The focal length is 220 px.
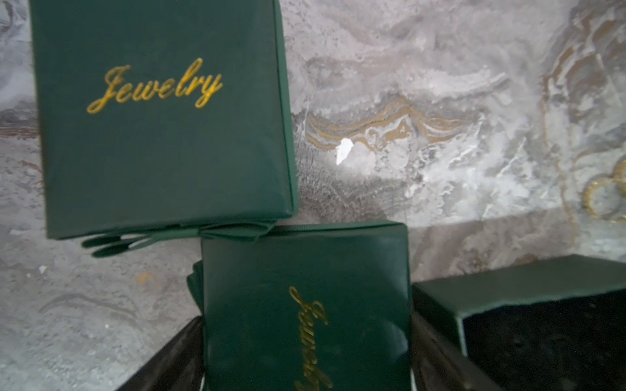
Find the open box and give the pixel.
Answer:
[508, 287]

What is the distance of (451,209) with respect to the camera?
0.350 ft

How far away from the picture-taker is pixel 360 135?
0.107m

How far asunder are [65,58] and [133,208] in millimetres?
51

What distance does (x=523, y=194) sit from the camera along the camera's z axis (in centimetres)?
10.7

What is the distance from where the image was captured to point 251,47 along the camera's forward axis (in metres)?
0.071

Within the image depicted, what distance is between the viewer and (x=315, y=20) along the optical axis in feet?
0.351

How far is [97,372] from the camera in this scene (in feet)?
0.350

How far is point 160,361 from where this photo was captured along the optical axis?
0.227ft

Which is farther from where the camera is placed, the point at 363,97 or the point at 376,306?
the point at 363,97

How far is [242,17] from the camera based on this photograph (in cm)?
7.1

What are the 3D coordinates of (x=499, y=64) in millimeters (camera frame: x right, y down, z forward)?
(94, -62, 107)

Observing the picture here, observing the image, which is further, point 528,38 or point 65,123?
point 528,38

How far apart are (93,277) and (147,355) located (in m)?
0.044

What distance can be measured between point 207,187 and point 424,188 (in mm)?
96

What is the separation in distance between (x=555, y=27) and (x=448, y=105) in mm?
63

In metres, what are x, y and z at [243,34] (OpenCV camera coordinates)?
(-0.021, -0.050, 0.071)
